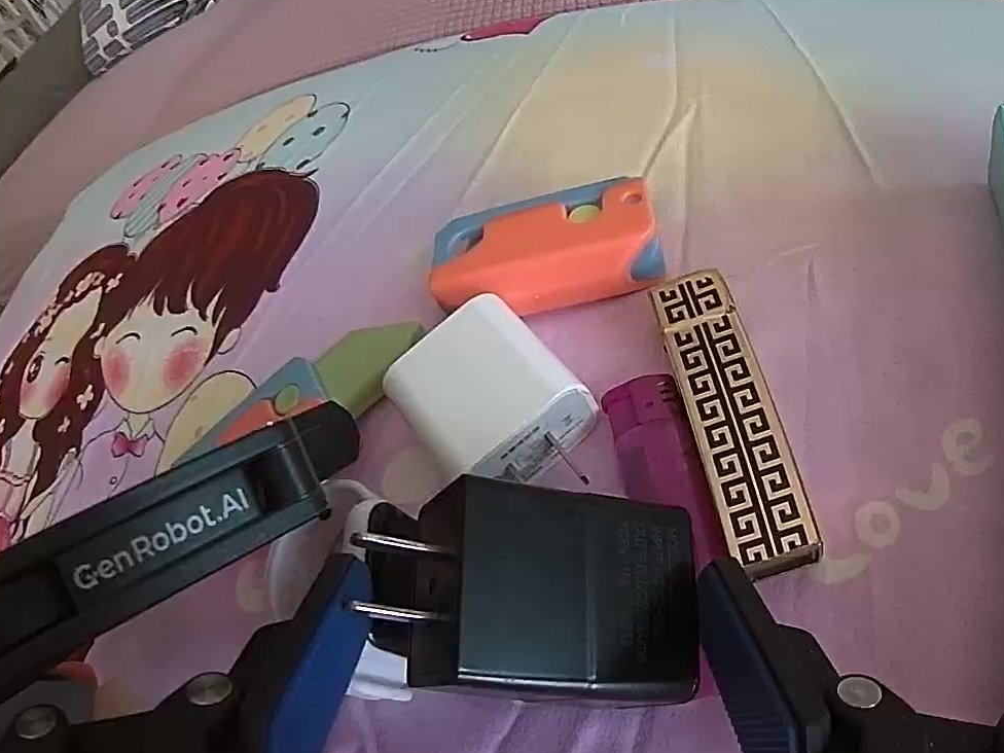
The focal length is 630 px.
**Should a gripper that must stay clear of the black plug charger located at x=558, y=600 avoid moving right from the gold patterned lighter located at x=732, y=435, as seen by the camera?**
No

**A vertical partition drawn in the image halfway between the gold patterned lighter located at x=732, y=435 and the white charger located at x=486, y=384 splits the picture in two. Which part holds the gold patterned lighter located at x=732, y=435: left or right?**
Right

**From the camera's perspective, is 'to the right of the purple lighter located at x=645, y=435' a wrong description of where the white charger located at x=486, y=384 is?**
Yes

